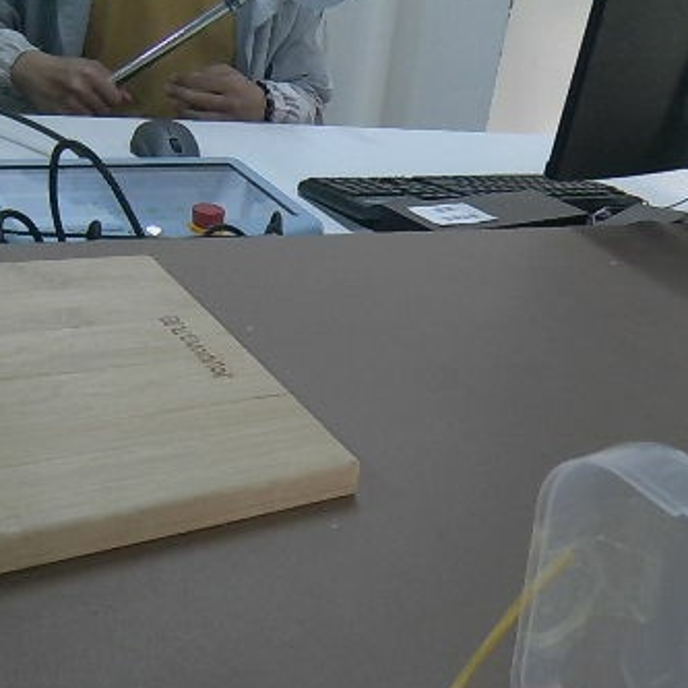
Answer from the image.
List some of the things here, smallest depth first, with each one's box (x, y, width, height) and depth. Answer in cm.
- black keyboard: [298, 174, 345, 55]; 103.2 cm
- black computer mouse: [130, 118, 70, 39]; 112.6 cm

